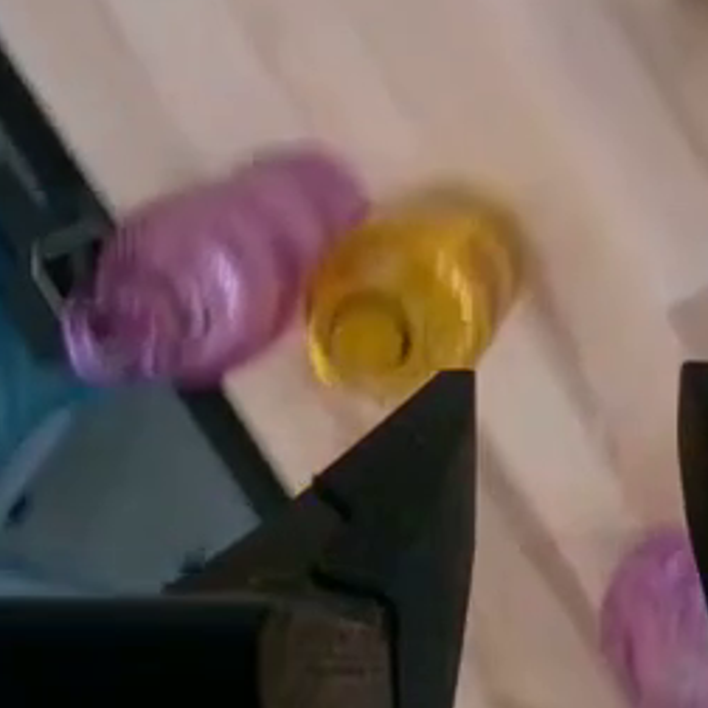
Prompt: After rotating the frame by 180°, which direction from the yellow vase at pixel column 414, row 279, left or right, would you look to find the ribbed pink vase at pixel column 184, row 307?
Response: right

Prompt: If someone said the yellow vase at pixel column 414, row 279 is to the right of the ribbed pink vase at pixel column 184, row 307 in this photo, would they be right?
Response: yes

